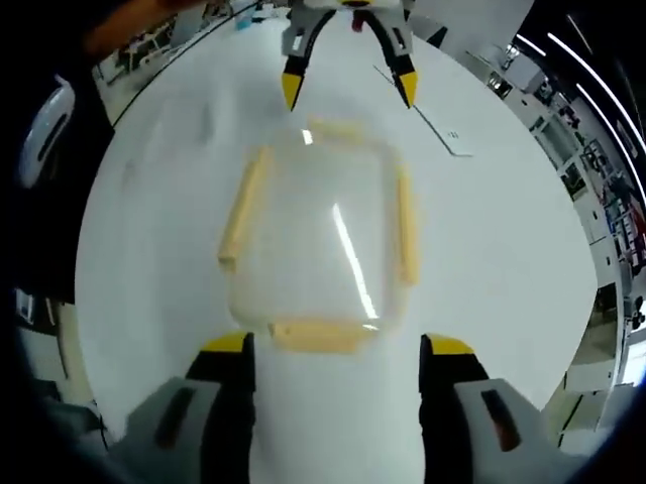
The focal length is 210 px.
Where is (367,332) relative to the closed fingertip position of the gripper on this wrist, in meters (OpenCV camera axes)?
(0.015, 0.012, 0.025)

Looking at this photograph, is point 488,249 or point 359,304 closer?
point 359,304

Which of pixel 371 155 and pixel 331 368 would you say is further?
pixel 371 155

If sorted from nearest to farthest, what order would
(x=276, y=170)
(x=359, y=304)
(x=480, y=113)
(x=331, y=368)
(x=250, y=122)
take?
(x=331, y=368), (x=359, y=304), (x=276, y=170), (x=250, y=122), (x=480, y=113)

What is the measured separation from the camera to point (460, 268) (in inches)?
7.25

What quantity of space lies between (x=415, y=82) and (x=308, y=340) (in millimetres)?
267

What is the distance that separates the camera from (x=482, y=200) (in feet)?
0.74

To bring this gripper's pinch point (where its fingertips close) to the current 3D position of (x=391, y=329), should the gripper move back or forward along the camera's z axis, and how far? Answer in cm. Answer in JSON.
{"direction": "forward", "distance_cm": 2.8}

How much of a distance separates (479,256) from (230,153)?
293 mm

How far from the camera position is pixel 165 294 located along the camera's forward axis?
5.38 inches

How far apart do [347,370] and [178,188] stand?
0.23 meters

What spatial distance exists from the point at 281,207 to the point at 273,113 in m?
0.15

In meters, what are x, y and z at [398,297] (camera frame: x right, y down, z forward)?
(0.053, 0.044, 0.166)

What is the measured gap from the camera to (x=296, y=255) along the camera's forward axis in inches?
6.58

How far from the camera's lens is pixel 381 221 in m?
0.19

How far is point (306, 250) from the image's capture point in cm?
16.9

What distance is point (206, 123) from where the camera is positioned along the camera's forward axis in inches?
8.26

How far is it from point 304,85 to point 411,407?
424 millimetres

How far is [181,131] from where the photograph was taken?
0.20 metres

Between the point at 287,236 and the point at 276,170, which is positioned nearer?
the point at 287,236

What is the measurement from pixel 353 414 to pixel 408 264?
0.14 meters

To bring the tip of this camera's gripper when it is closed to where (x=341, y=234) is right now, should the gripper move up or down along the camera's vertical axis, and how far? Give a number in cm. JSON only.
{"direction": "up", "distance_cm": 6.4}

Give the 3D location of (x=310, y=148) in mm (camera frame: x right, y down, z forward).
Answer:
(-25, -103, 210)

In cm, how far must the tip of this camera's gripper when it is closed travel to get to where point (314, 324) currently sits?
3.4

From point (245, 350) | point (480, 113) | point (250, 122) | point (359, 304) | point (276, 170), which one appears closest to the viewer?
point (245, 350)

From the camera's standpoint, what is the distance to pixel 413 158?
0.23m

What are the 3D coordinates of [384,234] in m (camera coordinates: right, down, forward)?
(0.045, -0.009, 0.184)
